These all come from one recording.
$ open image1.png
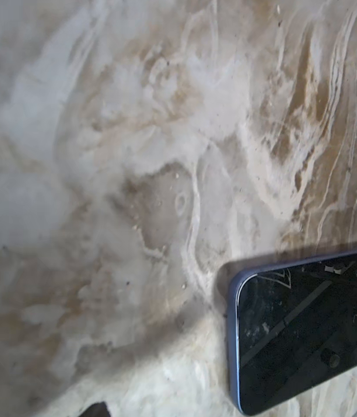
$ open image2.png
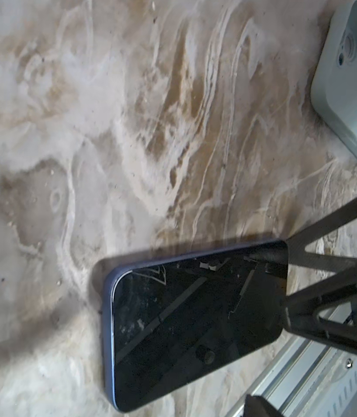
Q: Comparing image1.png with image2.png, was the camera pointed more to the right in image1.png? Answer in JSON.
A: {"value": "no"}
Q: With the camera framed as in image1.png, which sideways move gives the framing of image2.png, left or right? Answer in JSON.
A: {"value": "right"}
